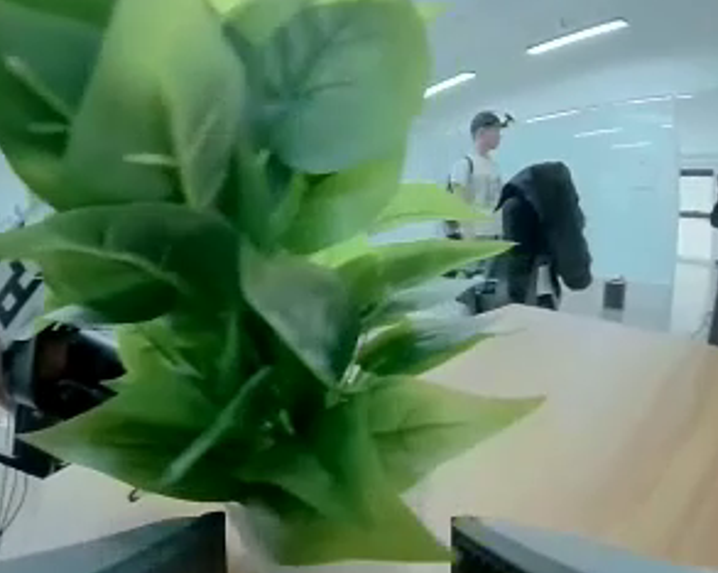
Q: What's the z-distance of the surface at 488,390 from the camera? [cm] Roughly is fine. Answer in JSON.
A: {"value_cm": 42}
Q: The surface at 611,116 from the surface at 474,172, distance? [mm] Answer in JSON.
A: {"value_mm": 3281}
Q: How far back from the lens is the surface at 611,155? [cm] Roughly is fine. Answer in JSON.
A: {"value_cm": 419}
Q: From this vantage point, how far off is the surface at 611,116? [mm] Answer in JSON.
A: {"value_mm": 4094}
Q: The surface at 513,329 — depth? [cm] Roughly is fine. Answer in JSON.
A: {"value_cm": 63}
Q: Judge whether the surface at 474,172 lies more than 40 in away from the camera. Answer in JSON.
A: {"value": true}
